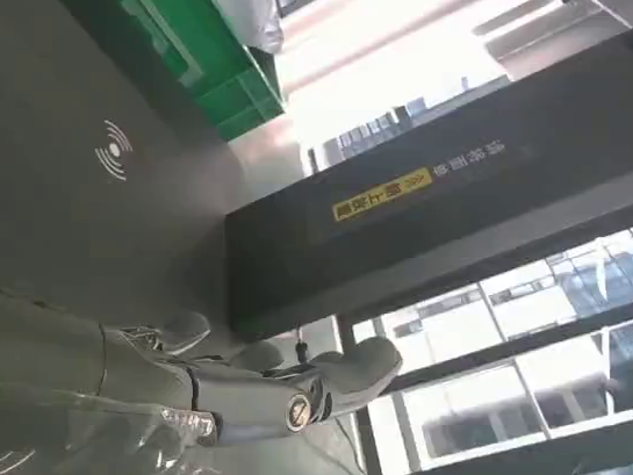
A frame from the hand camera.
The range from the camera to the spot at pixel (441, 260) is 16.2 inches.
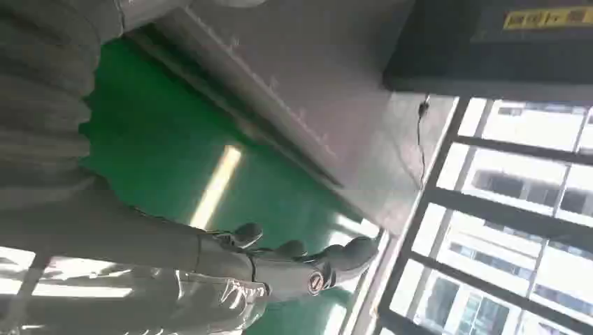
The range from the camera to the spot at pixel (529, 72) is 11.6 inches.
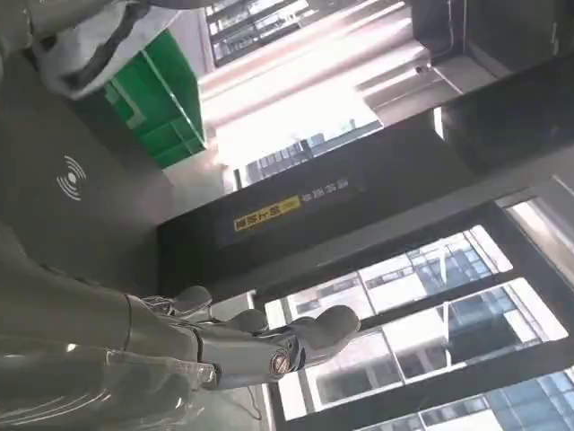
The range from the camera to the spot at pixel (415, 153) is 18.5 inches.
